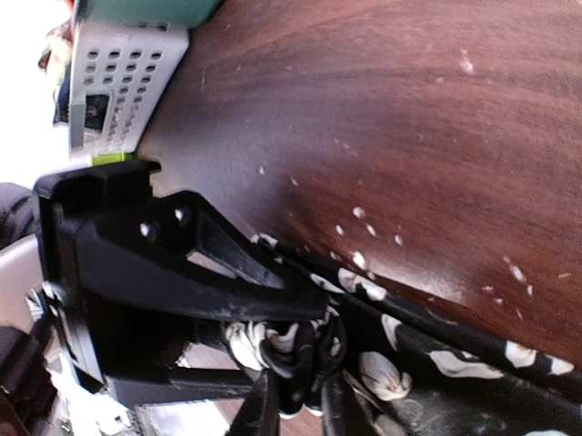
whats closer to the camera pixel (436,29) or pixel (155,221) pixel (436,29)
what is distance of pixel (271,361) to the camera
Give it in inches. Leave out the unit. 3.3
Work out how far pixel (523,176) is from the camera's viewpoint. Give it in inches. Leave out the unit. 2.2
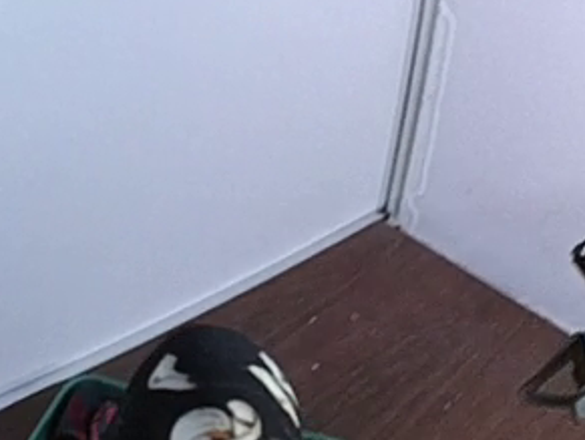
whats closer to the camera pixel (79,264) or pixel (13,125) pixel (13,125)
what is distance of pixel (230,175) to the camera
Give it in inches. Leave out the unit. 33.8
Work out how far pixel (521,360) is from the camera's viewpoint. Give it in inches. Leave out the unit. 34.8
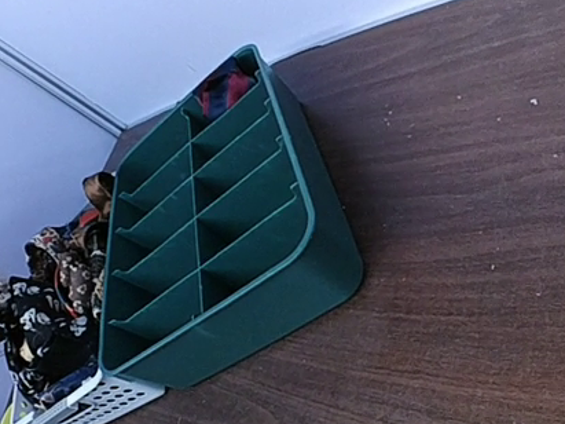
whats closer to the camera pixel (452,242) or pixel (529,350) pixel (529,350)
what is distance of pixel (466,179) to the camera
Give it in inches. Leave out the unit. 13.0
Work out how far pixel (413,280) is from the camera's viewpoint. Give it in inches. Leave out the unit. 12.6
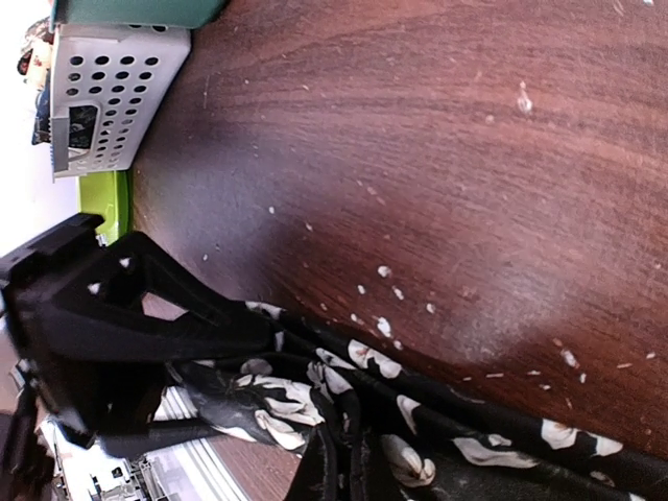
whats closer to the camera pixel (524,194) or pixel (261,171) pixel (524,194)
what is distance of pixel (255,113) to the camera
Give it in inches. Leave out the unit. 5.1
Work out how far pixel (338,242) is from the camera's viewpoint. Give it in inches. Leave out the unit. 4.1
